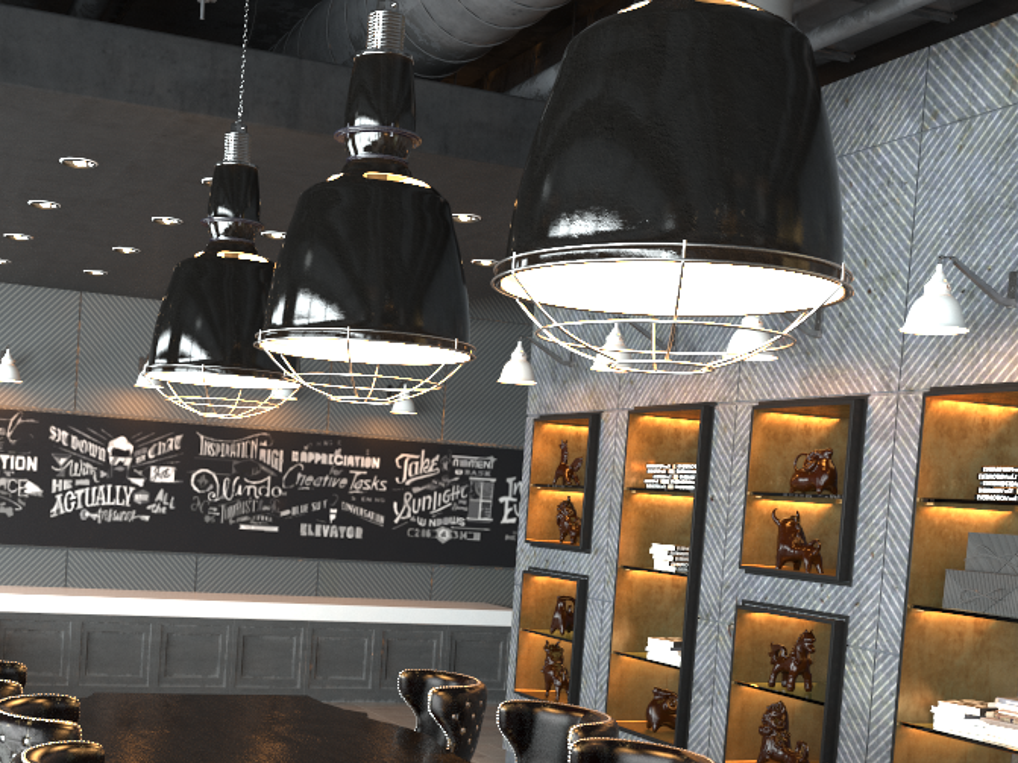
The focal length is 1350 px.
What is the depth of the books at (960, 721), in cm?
551.4
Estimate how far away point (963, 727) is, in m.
5.487
